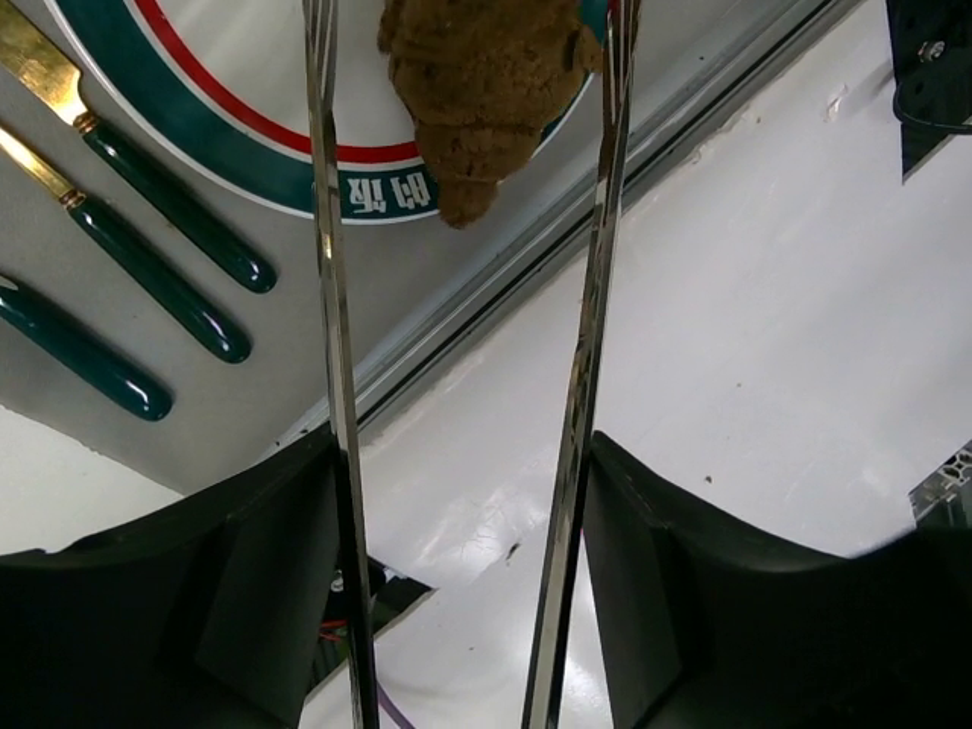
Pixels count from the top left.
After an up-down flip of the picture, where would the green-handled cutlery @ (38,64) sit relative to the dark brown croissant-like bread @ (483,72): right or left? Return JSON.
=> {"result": "left"}
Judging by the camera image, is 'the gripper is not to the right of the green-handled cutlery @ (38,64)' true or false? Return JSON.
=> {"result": "false"}
